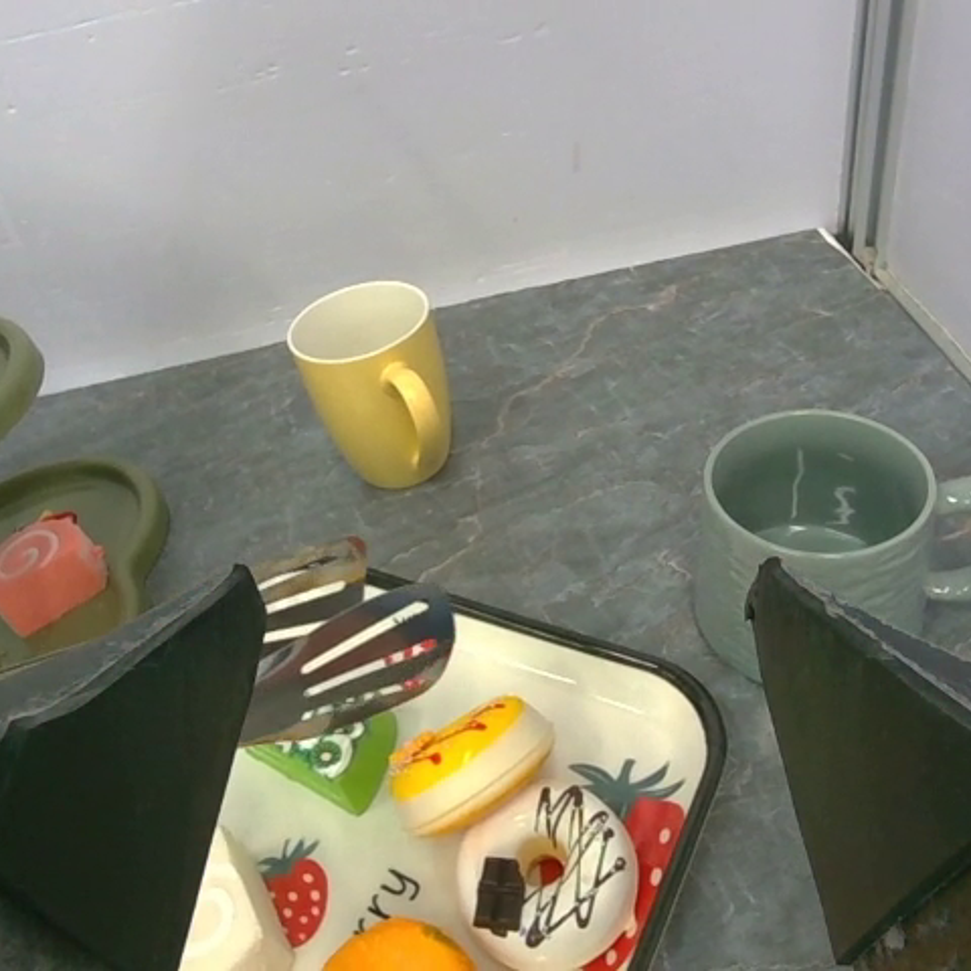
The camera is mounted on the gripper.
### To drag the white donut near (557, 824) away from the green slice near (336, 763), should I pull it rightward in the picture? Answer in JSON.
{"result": "yes"}

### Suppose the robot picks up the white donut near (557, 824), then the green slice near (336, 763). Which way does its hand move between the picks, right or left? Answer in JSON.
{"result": "left"}

